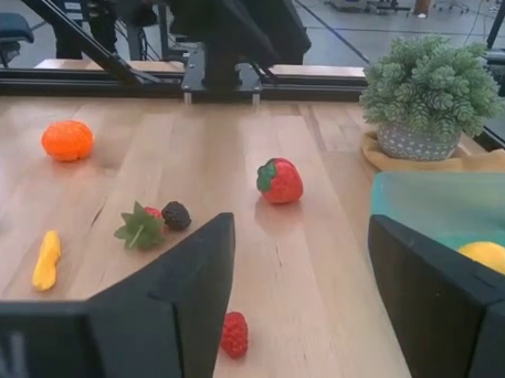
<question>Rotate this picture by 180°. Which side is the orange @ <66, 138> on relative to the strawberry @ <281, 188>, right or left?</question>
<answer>right</answer>
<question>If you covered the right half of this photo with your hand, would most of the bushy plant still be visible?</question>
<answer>no</answer>
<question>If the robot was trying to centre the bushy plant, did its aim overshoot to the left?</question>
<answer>yes</answer>
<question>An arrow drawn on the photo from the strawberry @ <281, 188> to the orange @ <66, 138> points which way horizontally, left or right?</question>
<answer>left</answer>
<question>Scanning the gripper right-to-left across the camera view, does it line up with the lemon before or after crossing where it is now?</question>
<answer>before</answer>
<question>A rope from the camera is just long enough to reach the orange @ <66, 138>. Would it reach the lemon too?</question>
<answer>yes</answer>
